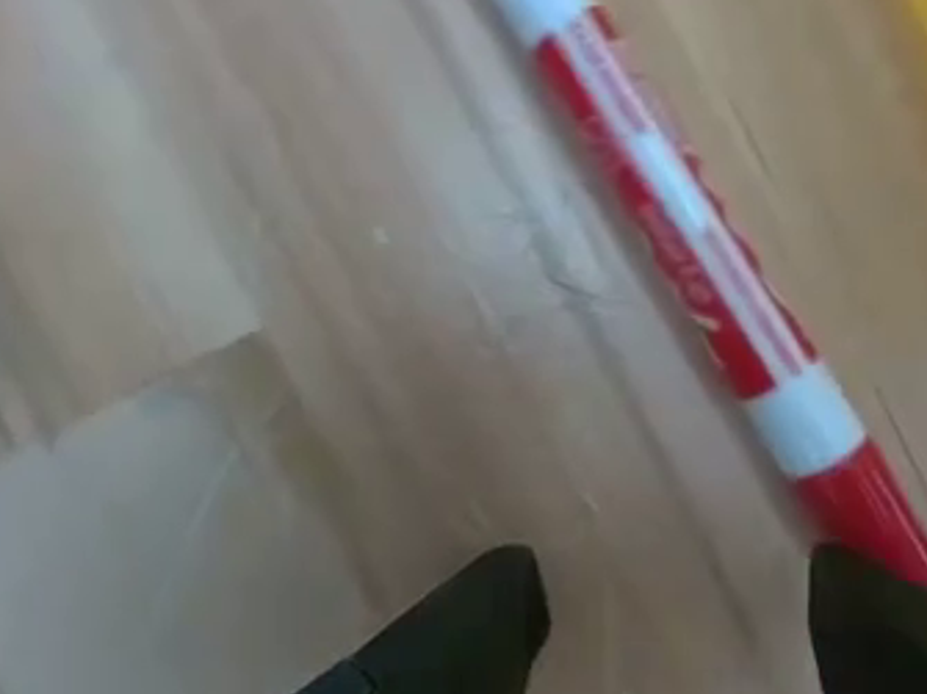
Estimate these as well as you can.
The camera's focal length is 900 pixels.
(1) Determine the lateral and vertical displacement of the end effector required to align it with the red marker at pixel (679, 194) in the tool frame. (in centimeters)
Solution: It's 0.1 centimeters right and 4.3 centimeters up.
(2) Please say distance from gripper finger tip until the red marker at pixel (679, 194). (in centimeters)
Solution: Estimated at 4.5 centimeters.
